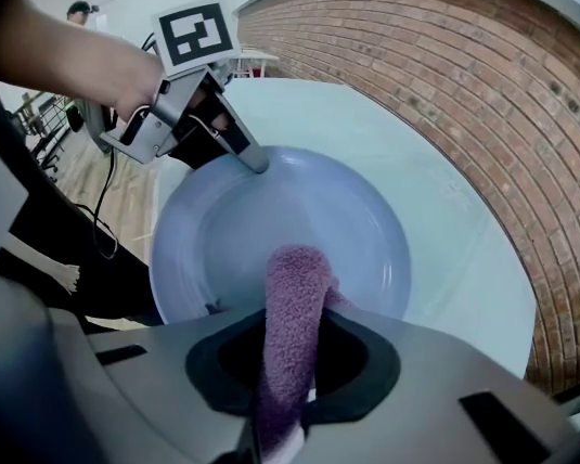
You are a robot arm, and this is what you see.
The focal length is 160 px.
How much depth separates the spot at pixel (382, 172) from the spot at pixel (369, 76)?
(A) 159 mm
(B) 253 mm
B
How far off is the spot at pixel (332, 89) from whoever took this picture?
(A) 510 mm
(B) 277 mm
(C) 151 mm
A
Does the camera see the spot at pixel (272, 118) from a shorter distance than the spot at pixel (321, 247)?
(A) Yes
(B) No
B
Is the spot at pixel (312, 215) or the spot at pixel (330, 154) the nearer one?
(A) the spot at pixel (330, 154)
(B) the spot at pixel (312, 215)
B
